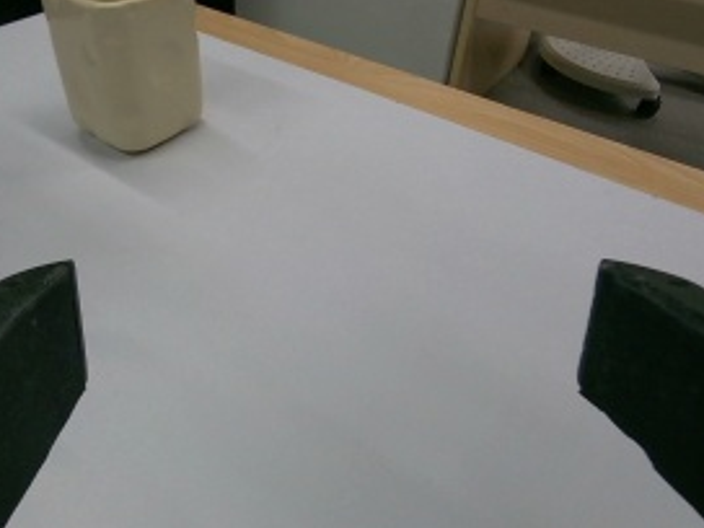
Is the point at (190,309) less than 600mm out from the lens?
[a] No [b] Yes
[b] Yes
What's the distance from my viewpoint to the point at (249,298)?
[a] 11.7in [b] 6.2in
[a] 11.7in
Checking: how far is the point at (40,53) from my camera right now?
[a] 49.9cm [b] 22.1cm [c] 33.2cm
[a] 49.9cm
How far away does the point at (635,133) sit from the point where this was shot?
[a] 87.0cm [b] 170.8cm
[b] 170.8cm
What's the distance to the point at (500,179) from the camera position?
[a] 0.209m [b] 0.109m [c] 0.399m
[c] 0.399m
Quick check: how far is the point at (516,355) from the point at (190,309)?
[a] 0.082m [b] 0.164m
[b] 0.164m
